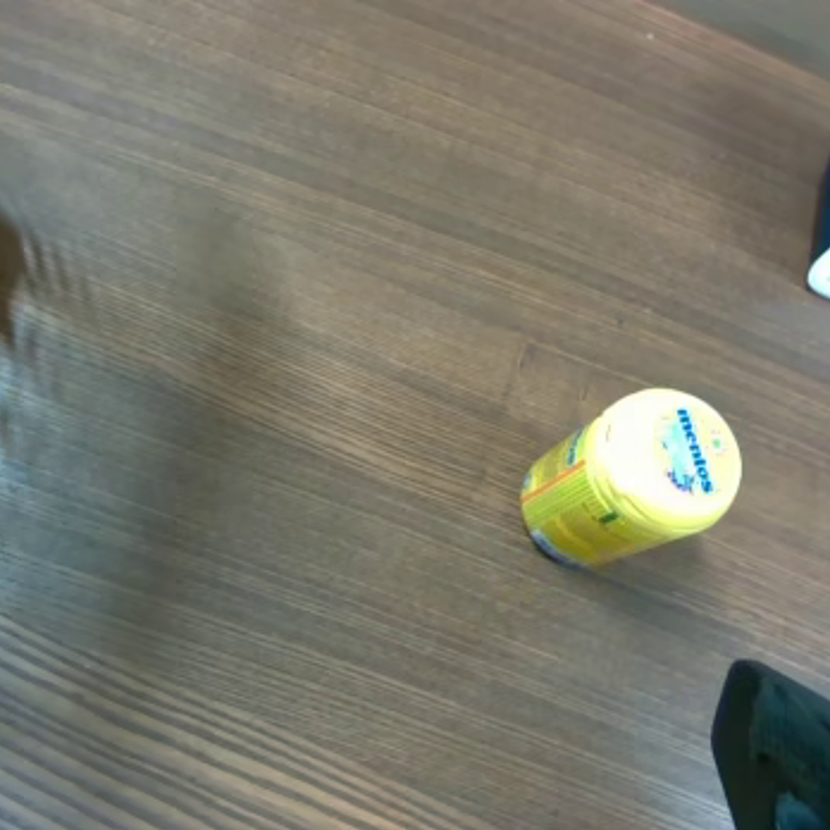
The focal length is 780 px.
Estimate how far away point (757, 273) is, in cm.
44.4
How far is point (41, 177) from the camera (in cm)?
38.9
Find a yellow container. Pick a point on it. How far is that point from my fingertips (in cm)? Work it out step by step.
Where the fingertips would meet: pixel (322, 705), depth ≈ 9.5 cm
Yellow container: pixel (628, 490), depth ≈ 28.3 cm
Ahead = object depth − fingertip depth = 28.3 − 9.5 = 18.8 cm
Right of the fingertips ≈ 11.0 cm
Down from the fingertips ≈ -1.2 cm
Distance = √(ahead² + right² + down²) = √(18.8² + 11.0² + (-1.2)²) = 21.8 cm
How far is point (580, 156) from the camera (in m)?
0.452
